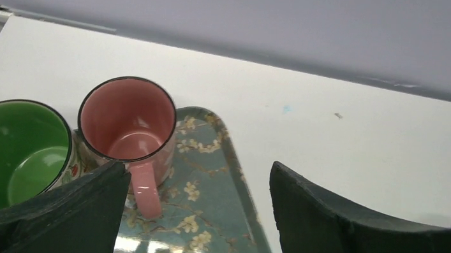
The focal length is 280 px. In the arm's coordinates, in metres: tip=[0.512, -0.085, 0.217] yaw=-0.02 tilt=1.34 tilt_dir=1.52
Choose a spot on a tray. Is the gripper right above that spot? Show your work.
Tray: pixel (203, 245)
Where the gripper would land: (181, 221)
Gap right in the picture ≈ 0.027 m
Gap up in the picture ≈ -0.026 m
Picture right, in the arm's axes = (cos(yaw), sin(yaw)) = (cos(-0.02), sin(-0.02)) = (1.000, -0.020)
Picture up, in the arm's axes = (-sin(yaw), cos(yaw)) = (0.020, 1.000)
Move = gap right × picture right + gap up × picture up = 0.027 × (1.000, -0.020) + (-0.026) × (0.020, 1.000) = (0.026, -0.027) m
New position = tip + move = (0.512, -0.085) + (0.026, -0.027) = (0.538, -0.112) m
Length of the move = √(0.026² + (-0.027)²) = 0.037 m
Lined up (within 0.02 m)? 0.037 ≥ 0.02, so no
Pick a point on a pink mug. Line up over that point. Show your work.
Pink mug: pixel (127, 109)
Where the gripper would land: (181, 221)
Gap right in the picture ≈ -0.065 m
Gap up in the picture ≈ 0.104 m
Picture right, in the arm's axes = (cos(yaw), sin(yaw)) = (cos(-0.02), sin(-0.02)) = (1.000, -0.020)
Picture up, in the arm's axes = (-sin(yaw), cos(yaw)) = (0.020, 1.000)
Move = gap right × picture right + gap up × picture up = -0.065 × (1.000, -0.020) + 0.104 × (0.020, 1.000) = (-0.063, 0.105) m
New position = tip + move = (0.512, -0.085) + (-0.063, 0.105) = (0.449, 0.020) m
Length of the move = √((-0.063)² + 0.105²) = 0.122 m
Lined up already (within 0.02 m)? 0.122 ≥ 0.02, so no
